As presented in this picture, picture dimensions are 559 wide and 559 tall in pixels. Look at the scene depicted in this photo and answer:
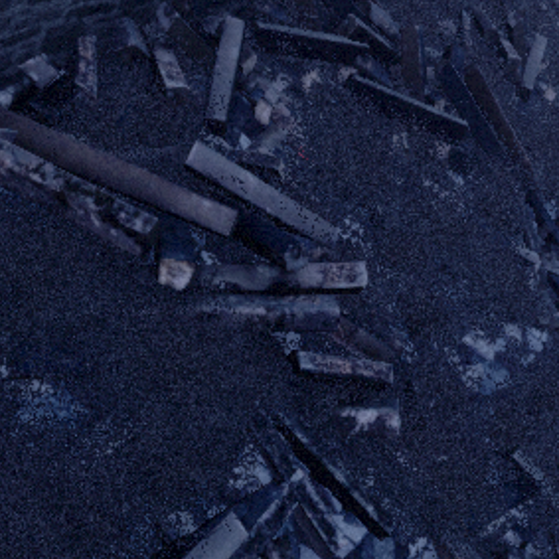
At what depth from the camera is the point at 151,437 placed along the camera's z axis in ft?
13.9

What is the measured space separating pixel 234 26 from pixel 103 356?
383 cm

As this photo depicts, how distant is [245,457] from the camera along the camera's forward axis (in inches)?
177

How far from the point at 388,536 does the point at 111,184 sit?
3.38 m

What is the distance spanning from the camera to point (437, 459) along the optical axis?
5.12 m

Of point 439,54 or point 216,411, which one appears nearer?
point 216,411

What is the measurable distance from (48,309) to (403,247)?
351 centimetres

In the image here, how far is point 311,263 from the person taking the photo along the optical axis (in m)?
5.38

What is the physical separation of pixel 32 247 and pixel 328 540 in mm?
2927

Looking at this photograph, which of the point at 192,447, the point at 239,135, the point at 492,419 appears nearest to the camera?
the point at 192,447

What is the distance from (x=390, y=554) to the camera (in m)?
4.75

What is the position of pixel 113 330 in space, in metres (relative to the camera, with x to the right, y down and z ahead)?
(-1.11, 0.38, 4.39)

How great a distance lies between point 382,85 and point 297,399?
416 centimetres

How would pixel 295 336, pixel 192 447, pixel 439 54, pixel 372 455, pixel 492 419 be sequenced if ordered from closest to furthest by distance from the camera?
1. pixel 192 447
2. pixel 372 455
3. pixel 295 336
4. pixel 492 419
5. pixel 439 54

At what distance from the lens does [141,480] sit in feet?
13.3

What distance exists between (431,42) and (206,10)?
3395mm

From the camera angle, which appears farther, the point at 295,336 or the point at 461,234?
the point at 461,234

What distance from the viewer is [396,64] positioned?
8.08 meters

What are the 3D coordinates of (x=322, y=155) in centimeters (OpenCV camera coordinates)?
(46, -114, 659)

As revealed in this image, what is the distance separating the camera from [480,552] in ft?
16.7

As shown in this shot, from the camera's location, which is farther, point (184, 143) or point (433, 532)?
point (184, 143)

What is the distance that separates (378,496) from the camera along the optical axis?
4.94 m

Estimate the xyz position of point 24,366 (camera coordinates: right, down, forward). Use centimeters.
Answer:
(-162, 59, 415)
